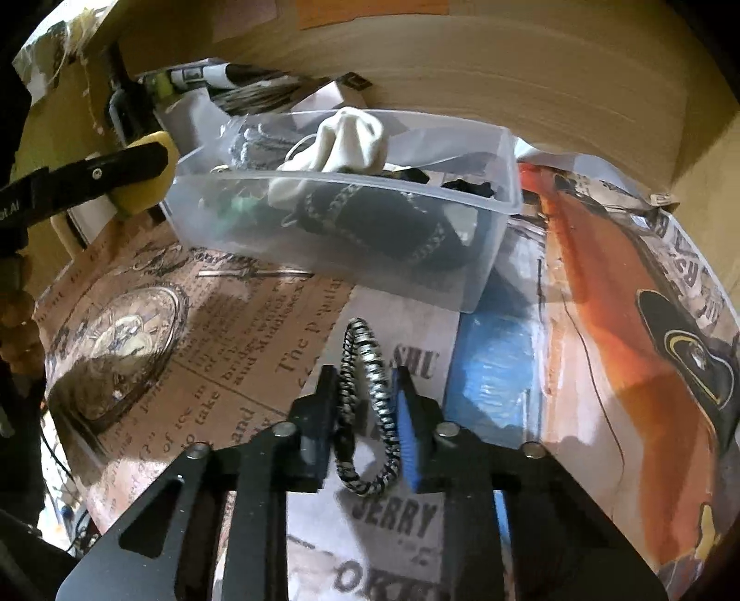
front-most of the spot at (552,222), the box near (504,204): The box near (504,204).
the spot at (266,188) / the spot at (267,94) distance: 229mm.
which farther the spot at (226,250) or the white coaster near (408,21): Not in this picture.
